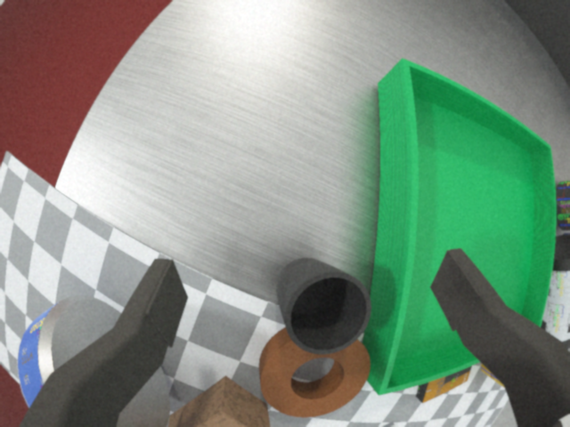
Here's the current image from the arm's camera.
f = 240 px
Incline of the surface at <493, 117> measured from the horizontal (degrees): 90
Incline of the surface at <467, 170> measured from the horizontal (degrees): 0
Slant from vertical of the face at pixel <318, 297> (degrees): 90
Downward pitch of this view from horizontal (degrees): 82
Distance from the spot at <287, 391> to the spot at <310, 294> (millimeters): 61
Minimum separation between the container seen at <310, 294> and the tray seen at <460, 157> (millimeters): 25
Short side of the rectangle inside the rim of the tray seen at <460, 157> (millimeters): 191
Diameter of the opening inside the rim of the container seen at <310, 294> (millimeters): 32
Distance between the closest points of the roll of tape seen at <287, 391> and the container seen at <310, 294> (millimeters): 3
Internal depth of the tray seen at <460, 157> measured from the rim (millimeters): 30
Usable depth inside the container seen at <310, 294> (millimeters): 40
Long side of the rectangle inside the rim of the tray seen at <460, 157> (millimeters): 215
